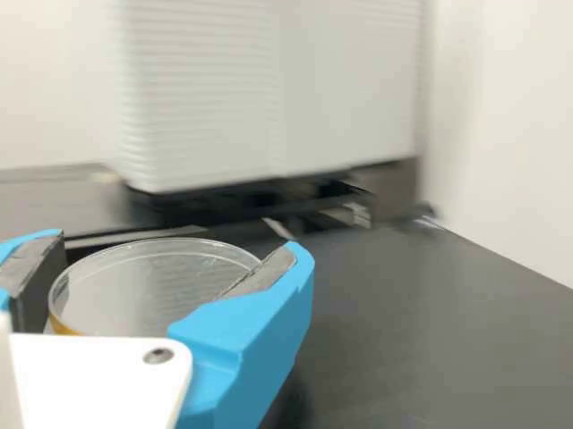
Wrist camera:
Check whether the distance from the camera to the surface at [334, 273] is below 10 centimetres. Reply YES or NO.
NO
Check whether the distance from the camera to the surface at [391, 158] is below 20 centimetres. Reply YES or NO.
NO
Check whether the distance from the camera to the surface at [420, 337] is below 42 centimetres. Reply YES or NO.
YES
